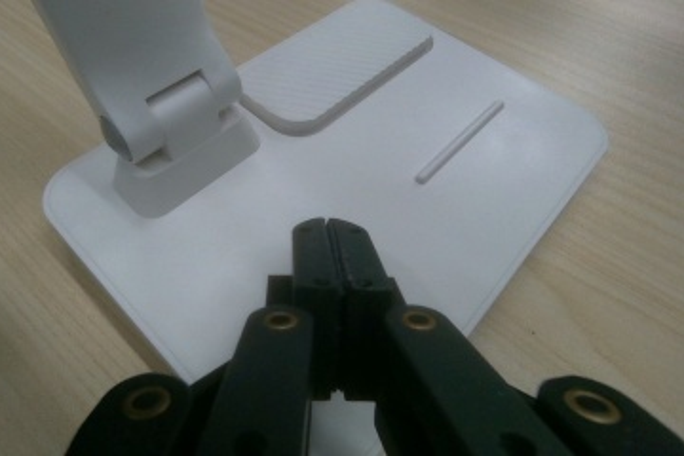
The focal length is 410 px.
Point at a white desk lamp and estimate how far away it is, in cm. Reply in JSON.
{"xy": [420, 147], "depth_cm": 14.4}
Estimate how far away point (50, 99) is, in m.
0.176
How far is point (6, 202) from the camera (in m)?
0.145
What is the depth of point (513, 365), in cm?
11.7
